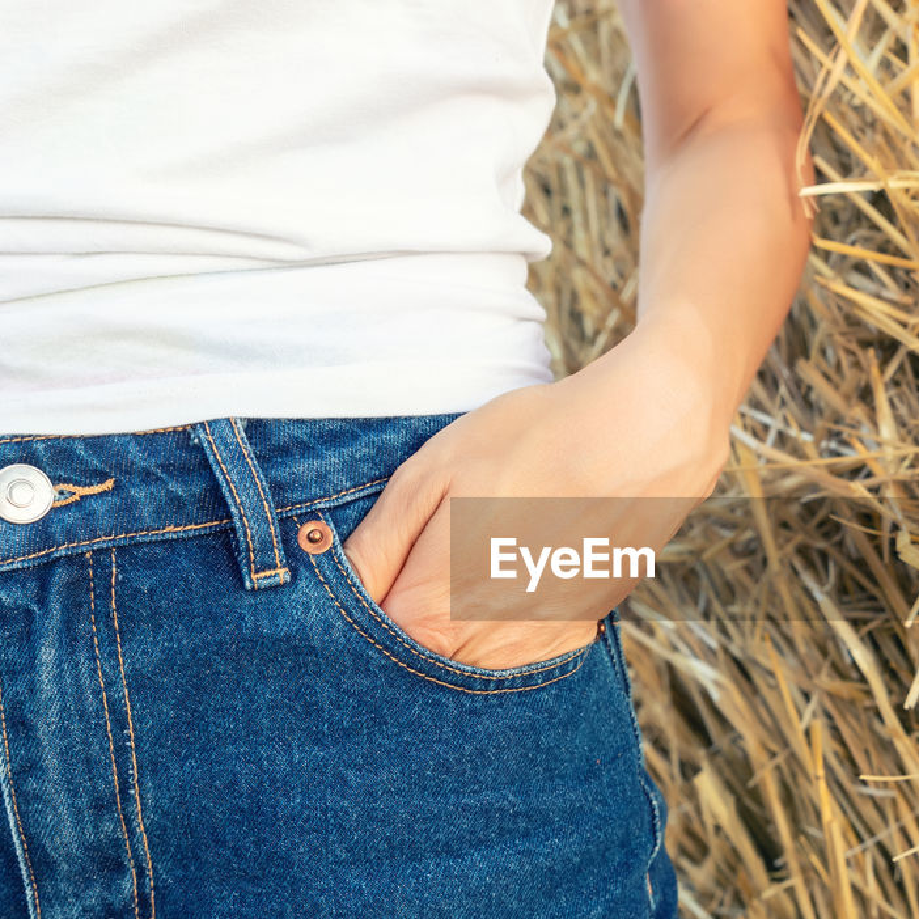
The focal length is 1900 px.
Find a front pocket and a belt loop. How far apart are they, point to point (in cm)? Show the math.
Front pocket: pixel (401, 639), depth: about 57.9 cm
Belt loop: pixel (246, 502), depth: about 57.1 cm
Difference across the image: about 6.1 cm
Depth difference = 57.9 - 57.1 = 0.8 cm
Distance = sqrt(difference across the image^2 + depth difference^2) = sqrt(6.1^2 + 0.8^2) = 6.2 cm
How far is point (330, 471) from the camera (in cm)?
59.2
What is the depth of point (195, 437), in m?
0.58
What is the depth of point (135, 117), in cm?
58.1
